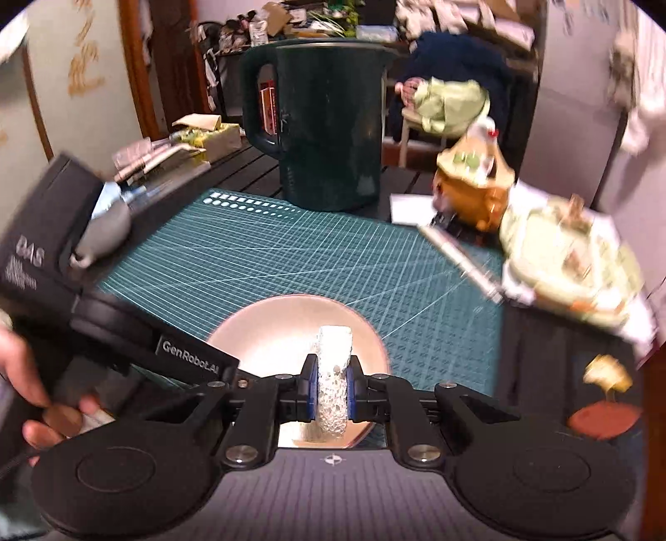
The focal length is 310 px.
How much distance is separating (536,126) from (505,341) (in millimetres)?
1612

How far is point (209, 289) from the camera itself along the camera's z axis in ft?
1.008

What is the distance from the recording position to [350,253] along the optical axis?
34.2cm

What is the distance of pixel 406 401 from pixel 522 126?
1.764 meters

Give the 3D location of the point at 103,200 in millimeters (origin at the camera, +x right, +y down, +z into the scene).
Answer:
(-317, -126, 324)

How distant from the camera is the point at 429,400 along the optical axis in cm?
8.6

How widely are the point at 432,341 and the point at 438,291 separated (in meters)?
0.064

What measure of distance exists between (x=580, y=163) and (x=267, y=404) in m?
1.942

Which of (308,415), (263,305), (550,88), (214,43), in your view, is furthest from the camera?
(214,43)

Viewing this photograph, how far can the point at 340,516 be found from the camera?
1.60 inches

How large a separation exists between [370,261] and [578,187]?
5.804 ft

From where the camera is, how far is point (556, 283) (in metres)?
0.269

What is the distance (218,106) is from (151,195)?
1.880 m

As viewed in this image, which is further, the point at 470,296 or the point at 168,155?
the point at 168,155

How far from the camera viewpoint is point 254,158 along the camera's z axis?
1.809ft

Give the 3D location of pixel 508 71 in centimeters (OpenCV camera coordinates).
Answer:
(72.9, -92.4, 89.5)

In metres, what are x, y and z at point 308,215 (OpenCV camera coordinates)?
(-0.034, -0.101, 0.399)

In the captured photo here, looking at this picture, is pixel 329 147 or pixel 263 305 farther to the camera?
pixel 329 147

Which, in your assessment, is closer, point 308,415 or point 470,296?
point 308,415

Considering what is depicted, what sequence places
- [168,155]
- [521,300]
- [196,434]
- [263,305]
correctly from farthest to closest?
[168,155] > [521,300] > [263,305] > [196,434]

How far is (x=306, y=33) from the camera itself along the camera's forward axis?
4.544 feet

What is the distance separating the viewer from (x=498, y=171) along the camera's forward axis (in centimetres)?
32.4

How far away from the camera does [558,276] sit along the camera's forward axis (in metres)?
0.277
